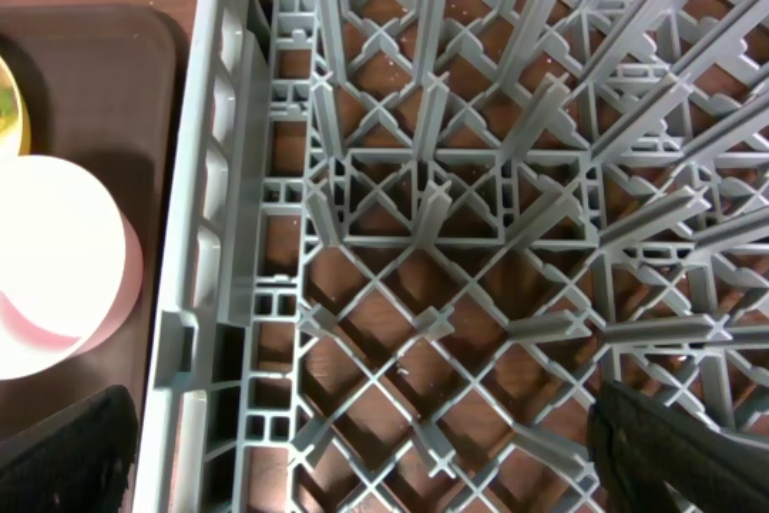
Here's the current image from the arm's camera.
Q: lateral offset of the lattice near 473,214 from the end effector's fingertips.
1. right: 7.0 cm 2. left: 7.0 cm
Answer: 1.
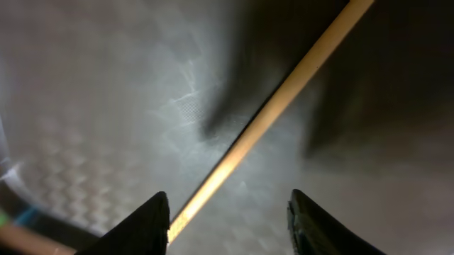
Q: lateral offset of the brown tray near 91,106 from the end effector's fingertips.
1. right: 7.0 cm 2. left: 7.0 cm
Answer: 2.
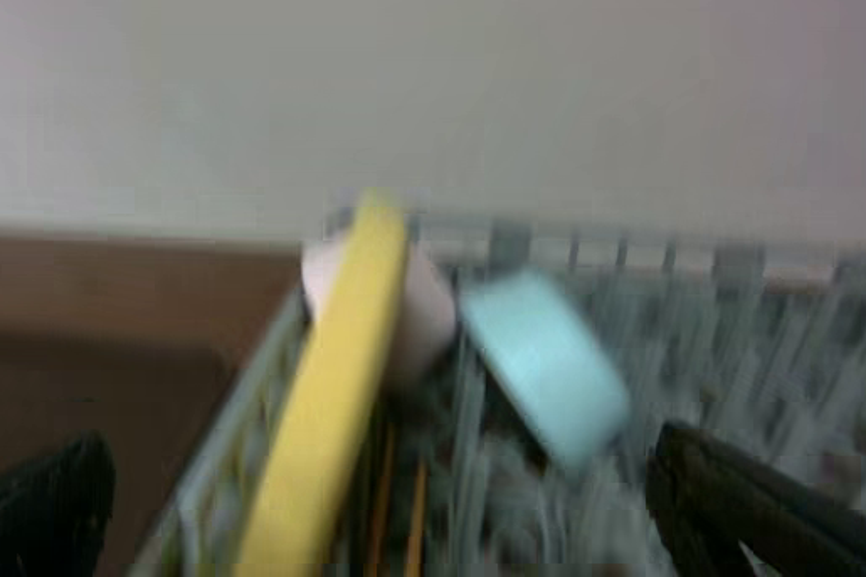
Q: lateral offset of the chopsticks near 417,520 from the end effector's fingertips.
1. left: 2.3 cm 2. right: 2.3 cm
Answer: 2.
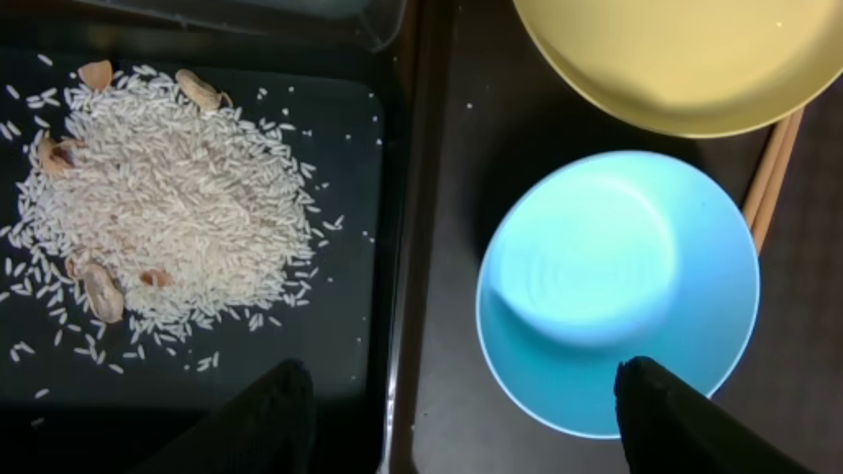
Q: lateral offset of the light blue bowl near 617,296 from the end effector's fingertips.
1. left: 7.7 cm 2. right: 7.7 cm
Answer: 2.
